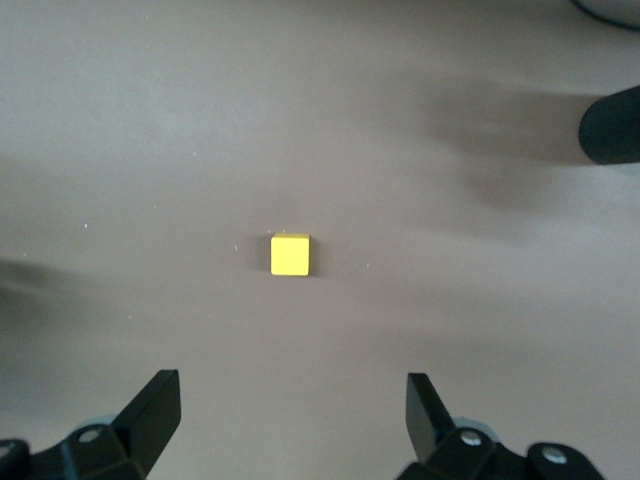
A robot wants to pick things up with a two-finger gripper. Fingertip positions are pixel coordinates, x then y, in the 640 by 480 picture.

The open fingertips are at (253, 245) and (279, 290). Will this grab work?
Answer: No

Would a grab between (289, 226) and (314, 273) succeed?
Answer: Yes

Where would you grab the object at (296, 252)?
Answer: [[267, 252], [316, 252]]

